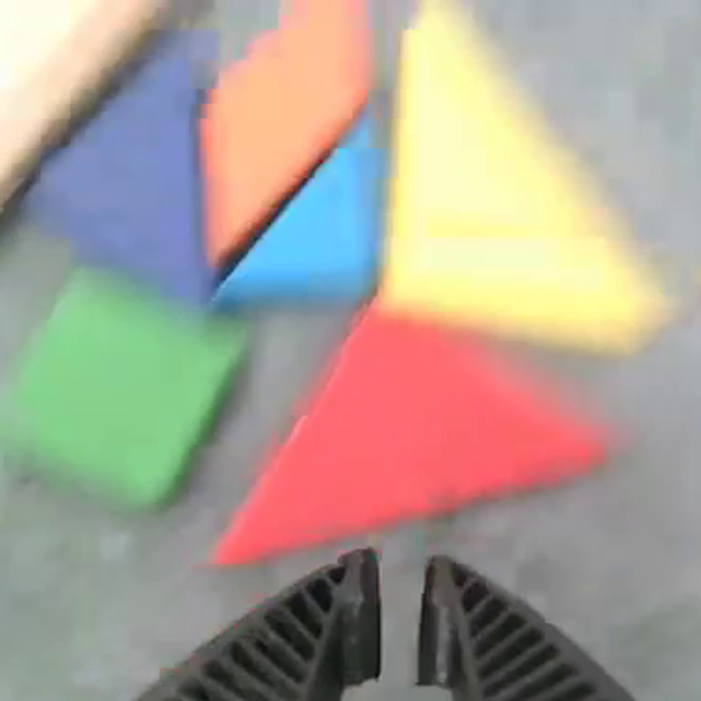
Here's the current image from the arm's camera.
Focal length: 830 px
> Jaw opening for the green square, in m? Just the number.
0.037
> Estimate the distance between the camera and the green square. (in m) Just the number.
0.159
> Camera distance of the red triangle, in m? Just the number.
0.178
